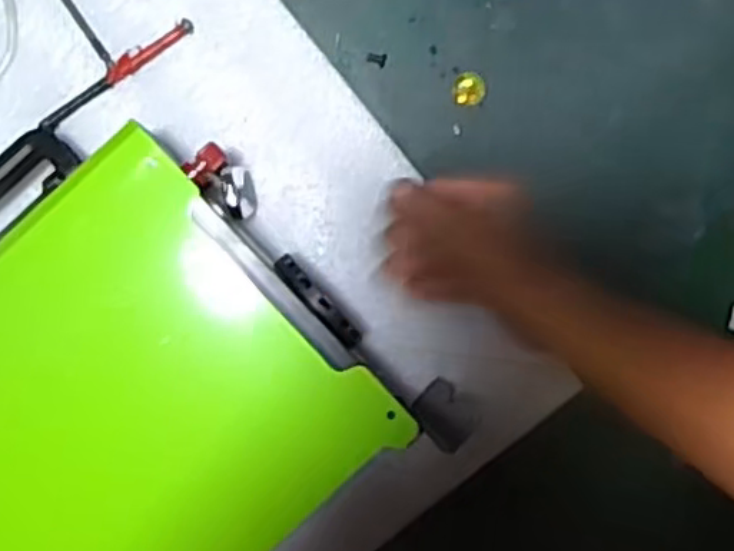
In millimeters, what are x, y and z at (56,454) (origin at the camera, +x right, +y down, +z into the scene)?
(-178, 101, 512)

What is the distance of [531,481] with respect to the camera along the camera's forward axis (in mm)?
936

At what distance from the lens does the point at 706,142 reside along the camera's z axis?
0.699 metres

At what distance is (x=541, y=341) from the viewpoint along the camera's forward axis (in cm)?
53.6

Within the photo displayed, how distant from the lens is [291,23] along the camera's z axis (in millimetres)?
648

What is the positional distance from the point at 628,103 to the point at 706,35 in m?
0.075

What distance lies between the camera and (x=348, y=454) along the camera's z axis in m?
0.519

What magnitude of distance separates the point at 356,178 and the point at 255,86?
0.099 meters

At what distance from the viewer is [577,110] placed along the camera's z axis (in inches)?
26.99

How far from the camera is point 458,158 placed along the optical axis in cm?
67.8

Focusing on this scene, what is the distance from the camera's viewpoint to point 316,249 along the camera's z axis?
2.180 ft

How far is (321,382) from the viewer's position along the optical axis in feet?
1.679

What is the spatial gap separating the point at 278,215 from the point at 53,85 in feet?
0.617

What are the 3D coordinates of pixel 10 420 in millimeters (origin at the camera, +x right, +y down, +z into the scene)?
(-204, 82, 506)

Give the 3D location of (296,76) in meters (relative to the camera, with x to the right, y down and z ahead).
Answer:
(-0.053, -0.145, 0.652)
